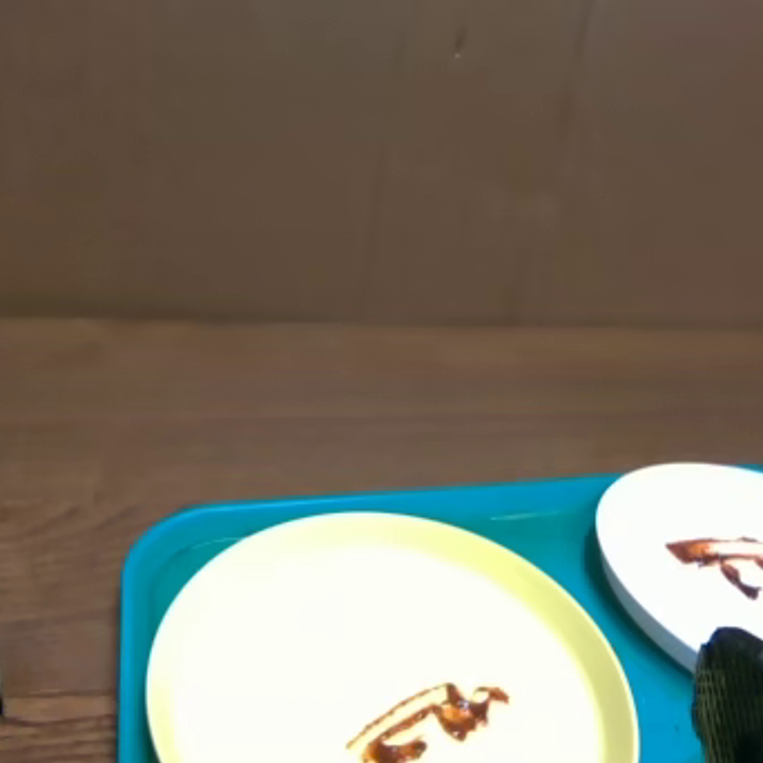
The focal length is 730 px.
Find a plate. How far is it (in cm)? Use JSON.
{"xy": [360, 610], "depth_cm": 32.6}
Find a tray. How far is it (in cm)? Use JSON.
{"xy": [534, 516], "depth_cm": 40.6}
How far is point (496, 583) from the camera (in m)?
0.336
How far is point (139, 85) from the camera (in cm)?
51.5
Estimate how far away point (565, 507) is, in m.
0.413
